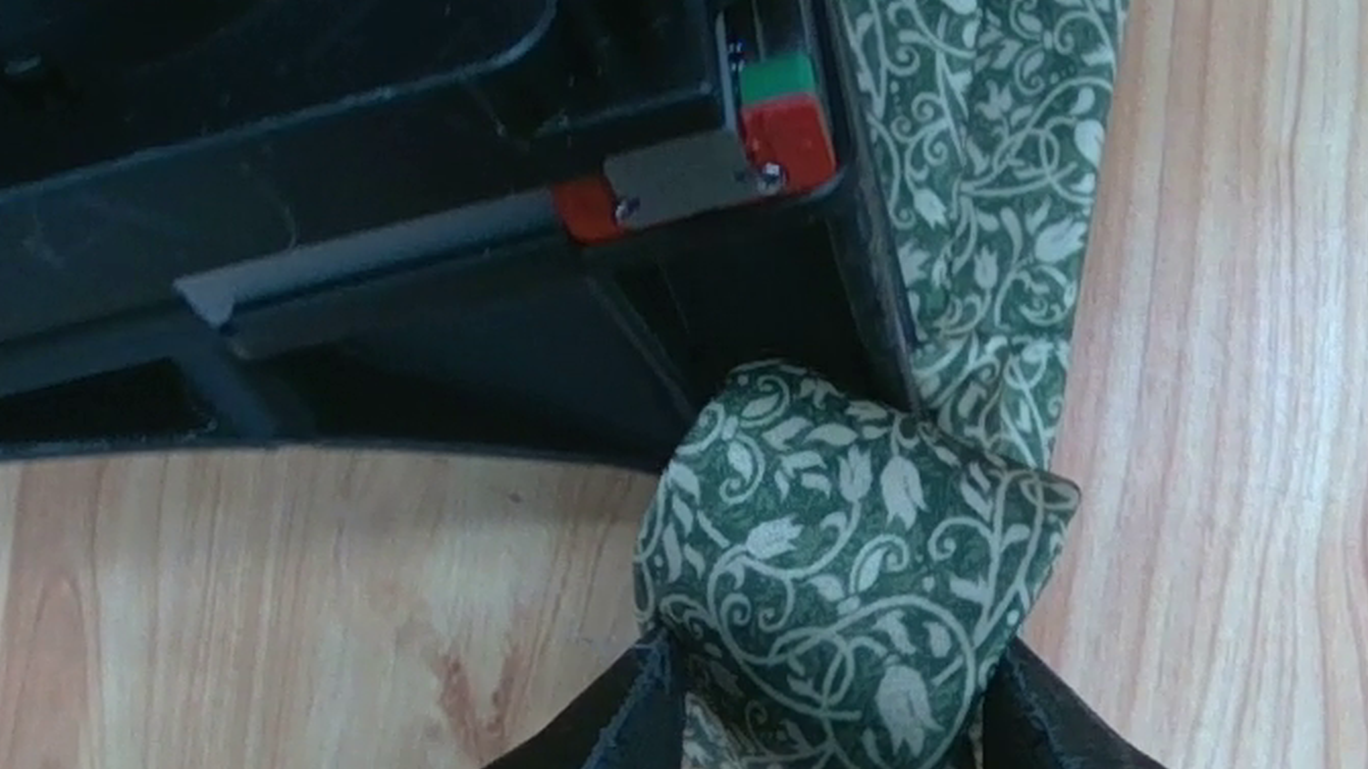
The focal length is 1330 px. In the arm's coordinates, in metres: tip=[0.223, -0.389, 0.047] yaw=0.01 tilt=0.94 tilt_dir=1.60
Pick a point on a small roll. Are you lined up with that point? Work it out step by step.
Small roll: at (849, 570)
Going straight down, the gripper lands at: (831, 673)
Error right in the image: about 0.002 m
Error up in the image: about 0.012 m
Image right, in the arm's axes = (cos(yaw), sin(yaw)) = (cos(0.01), sin(0.01)) = (1.000, 0.010)
Image up, in the arm's axes = (-sin(yaw), cos(yaw)) = (-0.010, 1.000)
Move = error right * image right + error up * image up = 0.002 * (1.000, 0.010) + 0.012 * (-0.010, 1.000) = (0.002, 0.012) m
Target = tip + move = (0.223, -0.389) + (0.002, 0.012) = (0.225, -0.377) m
Distance to move = sqrt(0.002^2 + 0.012^2) = 0.012 m
Lined up (within 0.02 m)? 0.012 < 0.02, so yes
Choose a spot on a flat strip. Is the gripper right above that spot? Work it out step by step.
Flat strip: at (985, 5)
Going straight down, the gripper lands at: (831, 673)
Error right in the image: about 0.020 m
Error up in the image: about 0.092 m
Image right, in the arm's axes = (cos(yaw), sin(yaw)) = (cos(0.01), sin(0.01)) = (1.000, 0.010)
Image up, in the arm's axes = (-sin(yaw), cos(yaw)) = (-0.010, 1.000)
Move = error right * image right + error up * image up = 0.020 * (1.000, 0.010) + 0.092 * (-0.010, 1.000) = (0.019, 0.092) m
Target = tip + move = (0.223, -0.389) + (0.019, 0.092) = (0.242, -0.297) m
Distance to move = sqrt(0.019^2 + 0.092^2) = 0.094 m
Lined up (within 0.02 m)? 0.094 >= 0.02, so no
